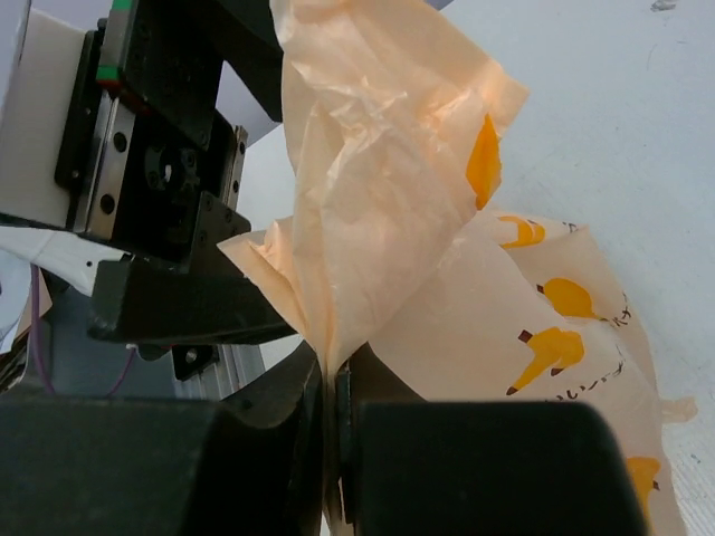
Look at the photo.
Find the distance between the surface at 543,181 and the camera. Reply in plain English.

Approximately 0.496 m.

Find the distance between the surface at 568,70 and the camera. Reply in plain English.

Approximately 0.547 m.

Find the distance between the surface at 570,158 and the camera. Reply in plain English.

Approximately 0.493 m.

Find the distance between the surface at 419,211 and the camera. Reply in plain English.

Approximately 0.111 m.

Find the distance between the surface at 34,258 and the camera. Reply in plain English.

Approximately 0.470 m.

